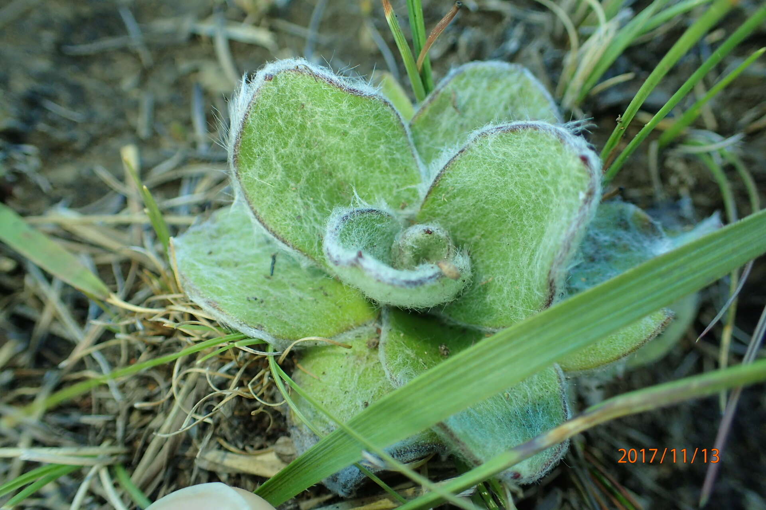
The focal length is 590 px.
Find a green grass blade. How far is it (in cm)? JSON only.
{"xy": [150, 206], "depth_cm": 9.1}
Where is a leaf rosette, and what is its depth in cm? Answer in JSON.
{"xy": [411, 243], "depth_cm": 7.7}
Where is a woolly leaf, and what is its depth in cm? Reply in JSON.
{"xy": [514, 216], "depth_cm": 7.4}
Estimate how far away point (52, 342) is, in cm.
10.2
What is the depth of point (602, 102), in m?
0.116
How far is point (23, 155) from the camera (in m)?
0.115
